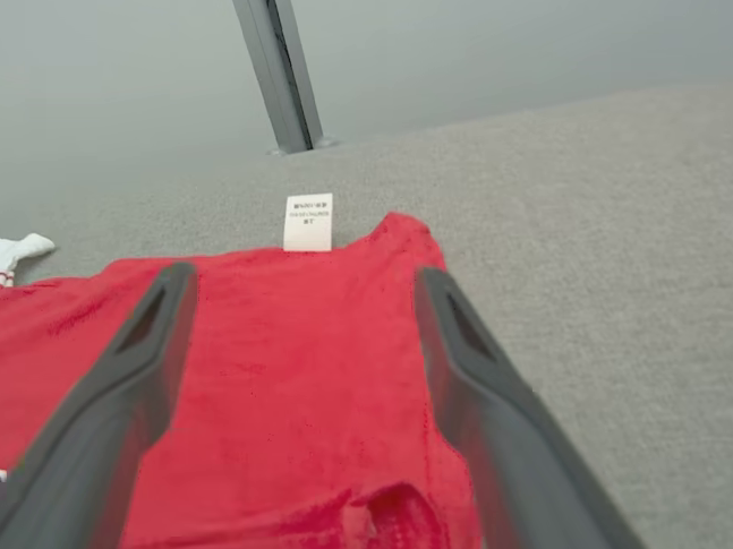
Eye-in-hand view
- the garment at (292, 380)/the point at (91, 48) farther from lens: point at (91, 48)
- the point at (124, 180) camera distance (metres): 0.76
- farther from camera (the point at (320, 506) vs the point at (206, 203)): point at (206, 203)
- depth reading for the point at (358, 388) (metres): 0.22
